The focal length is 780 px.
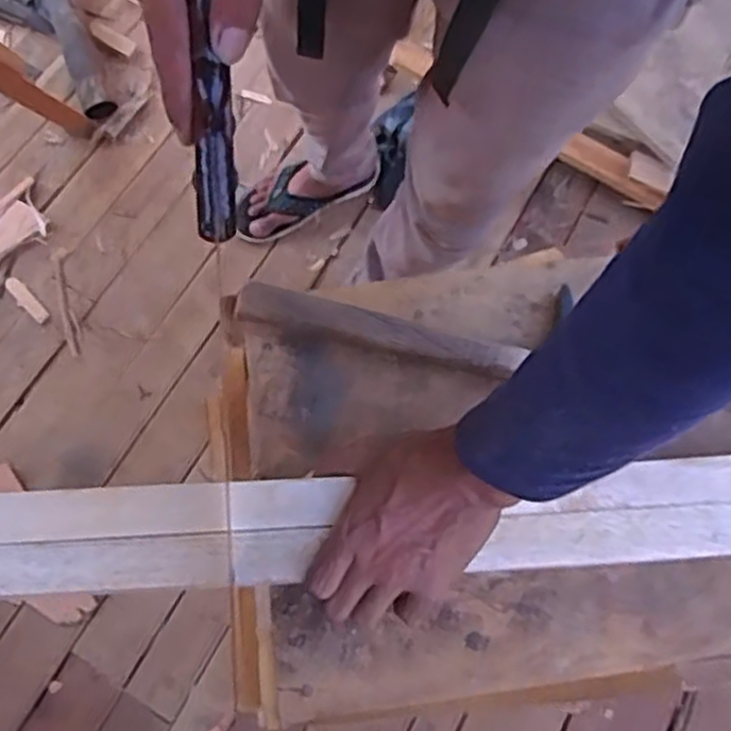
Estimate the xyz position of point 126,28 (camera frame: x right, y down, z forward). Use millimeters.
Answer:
(-437, -615, 1348)

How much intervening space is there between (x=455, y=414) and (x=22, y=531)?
0.975 ft

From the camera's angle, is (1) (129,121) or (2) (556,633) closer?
(2) (556,633)

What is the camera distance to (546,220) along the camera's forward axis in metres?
1.335

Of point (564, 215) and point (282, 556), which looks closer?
point (282, 556)

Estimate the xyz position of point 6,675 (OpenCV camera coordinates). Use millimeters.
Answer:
(-485, 411, 1042)

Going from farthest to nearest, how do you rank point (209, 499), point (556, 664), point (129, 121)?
point (129, 121), point (556, 664), point (209, 499)

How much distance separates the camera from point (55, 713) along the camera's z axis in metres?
1.042

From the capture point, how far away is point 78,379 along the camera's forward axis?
3.826 ft

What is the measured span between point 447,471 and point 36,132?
1123mm

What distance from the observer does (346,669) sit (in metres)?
0.512

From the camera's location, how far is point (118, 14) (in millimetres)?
1350

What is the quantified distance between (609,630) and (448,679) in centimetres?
11.1

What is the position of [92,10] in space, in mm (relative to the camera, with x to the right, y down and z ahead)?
(-498, -647, 1341)

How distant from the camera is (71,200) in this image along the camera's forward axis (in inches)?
49.16

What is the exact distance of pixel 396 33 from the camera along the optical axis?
0.754 metres

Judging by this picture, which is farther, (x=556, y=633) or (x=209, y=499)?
(x=556, y=633)

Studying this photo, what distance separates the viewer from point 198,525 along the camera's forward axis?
18.68 inches

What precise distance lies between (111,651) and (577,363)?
916mm

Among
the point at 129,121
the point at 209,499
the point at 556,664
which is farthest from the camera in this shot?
the point at 129,121

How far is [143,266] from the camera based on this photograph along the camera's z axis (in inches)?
48.87

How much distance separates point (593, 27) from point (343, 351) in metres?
0.281

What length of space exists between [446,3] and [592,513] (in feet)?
1.238
